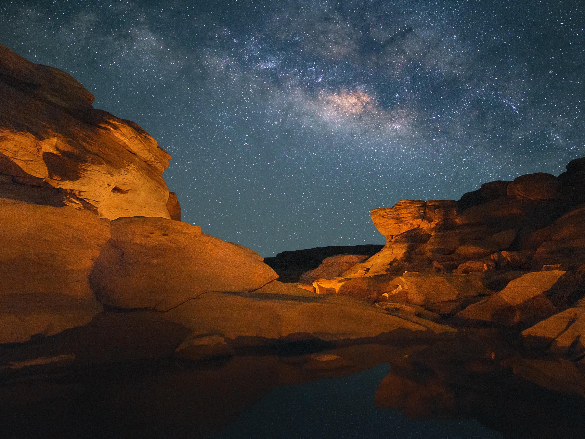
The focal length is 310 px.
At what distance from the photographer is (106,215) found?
11.5 meters

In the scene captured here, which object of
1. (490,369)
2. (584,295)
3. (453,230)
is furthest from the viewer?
(453,230)

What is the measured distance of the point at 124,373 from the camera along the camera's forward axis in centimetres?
523

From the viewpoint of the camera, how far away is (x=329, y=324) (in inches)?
307

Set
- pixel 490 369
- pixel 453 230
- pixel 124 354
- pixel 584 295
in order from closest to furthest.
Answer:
pixel 490 369
pixel 124 354
pixel 584 295
pixel 453 230

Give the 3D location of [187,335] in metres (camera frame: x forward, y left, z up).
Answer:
(6.85, 2.11, -2.42)

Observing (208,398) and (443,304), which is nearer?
(208,398)

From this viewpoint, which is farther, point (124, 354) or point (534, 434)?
point (124, 354)

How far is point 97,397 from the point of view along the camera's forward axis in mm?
4173

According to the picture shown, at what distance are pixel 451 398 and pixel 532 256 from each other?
610 inches

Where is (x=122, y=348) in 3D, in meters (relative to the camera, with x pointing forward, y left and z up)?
(6.31, 3.11, -2.41)

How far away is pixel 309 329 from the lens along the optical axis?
24.9 ft

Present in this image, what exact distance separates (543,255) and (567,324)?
9.27 m

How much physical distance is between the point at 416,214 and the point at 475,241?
21.4 ft

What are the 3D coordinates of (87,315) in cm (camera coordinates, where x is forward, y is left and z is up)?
(675, 399, -190)

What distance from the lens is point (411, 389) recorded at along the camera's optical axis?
4285 mm

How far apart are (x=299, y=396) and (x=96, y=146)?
10.2 meters

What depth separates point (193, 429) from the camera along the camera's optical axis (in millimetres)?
3178

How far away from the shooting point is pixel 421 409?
3.55m

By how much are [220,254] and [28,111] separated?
6.35 metres

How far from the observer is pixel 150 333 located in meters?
6.68

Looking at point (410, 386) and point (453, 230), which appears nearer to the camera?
point (410, 386)

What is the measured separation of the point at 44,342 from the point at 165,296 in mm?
2153
